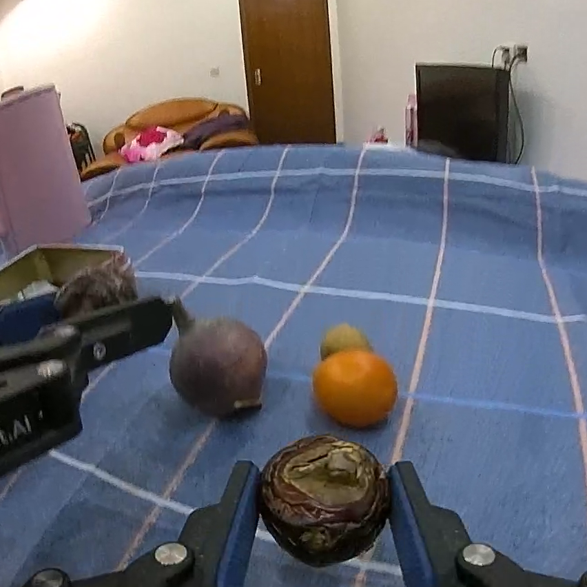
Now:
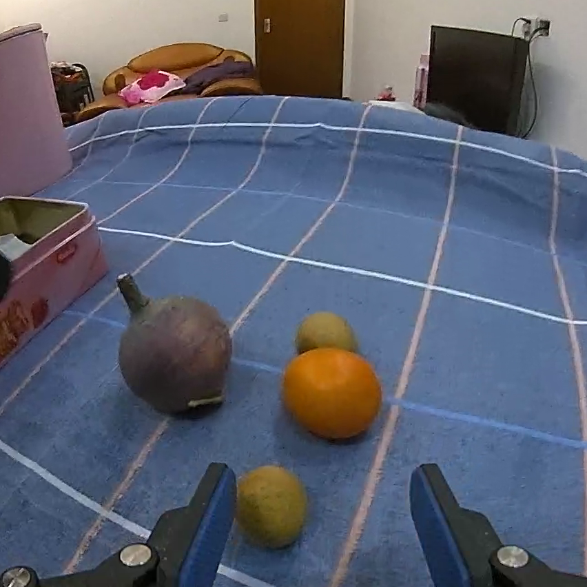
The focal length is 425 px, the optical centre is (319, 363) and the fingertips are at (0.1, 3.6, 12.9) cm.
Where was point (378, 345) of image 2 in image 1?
[391, 351]
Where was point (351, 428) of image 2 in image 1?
[374, 416]
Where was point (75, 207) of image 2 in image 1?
[108, 252]
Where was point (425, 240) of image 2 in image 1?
[425, 263]
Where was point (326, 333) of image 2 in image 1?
[346, 340]
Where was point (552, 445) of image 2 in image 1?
[550, 418]
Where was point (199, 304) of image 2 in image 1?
[237, 322]
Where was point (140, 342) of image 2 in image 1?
[190, 352]
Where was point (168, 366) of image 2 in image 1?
[217, 371]
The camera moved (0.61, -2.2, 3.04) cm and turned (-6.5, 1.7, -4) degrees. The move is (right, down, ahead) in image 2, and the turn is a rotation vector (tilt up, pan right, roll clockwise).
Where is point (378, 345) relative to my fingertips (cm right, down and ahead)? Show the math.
In image 1: (391, 351)
Lens distortion: small
Without the rotation = (391, 351) rotated by (6.5, -1.7, 4) degrees = (381, 307)
Parallax in y = 307 − 345 = -38 px
Pixels from centre = 307 − 363 = -56 px
Depth = (focal length × move down − pixels from centre × move ahead) / parallax = (425 × (-2.2) − (-56) × 3.04) / (-38) = (-935 − (-170.24)) / (-38) = -764.76 / (-38) = 20.1 cm
Right of the camera = (x − centre x) × depth / focal length = (378 − 319) × 20.1 / 425 = 2.8 cm
Down from the camera = (y − centre y) × depth / focal length = (345 − 363) × 20.1 / 425 = -0.9 cm
From the fingertips = (right, down, depth) − fingertips = (2.8, -0.9, 20.1) − (0.1, 3.6, 12.9) = (2.7, -4.5, 7.2) cm
Would closing now pinch that exact spot? no
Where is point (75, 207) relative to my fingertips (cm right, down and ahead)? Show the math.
In image 1: (108, 252)
Lens distortion: too large to triangulate
Depth ≈ 23.3 cm
Right of the camera ≈ -16.2 cm
Down from the camera ≈ -10.3 cm
From the fingertips = (right, down, depth) − fingertips = (-16.2, -10.3, 23.3) − (0.1, 3.6, 12.9) = (-16.3, -13.9, 10.4) cm
Would closing now pinch that exact spot? no
